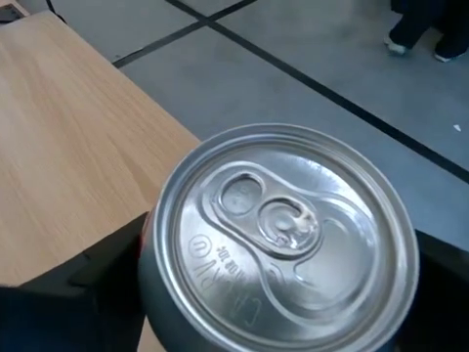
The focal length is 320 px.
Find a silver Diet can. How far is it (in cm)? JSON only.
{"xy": [279, 255], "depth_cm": 7.0}
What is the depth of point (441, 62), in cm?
190.7
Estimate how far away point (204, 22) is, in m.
2.100
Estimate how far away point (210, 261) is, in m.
0.070
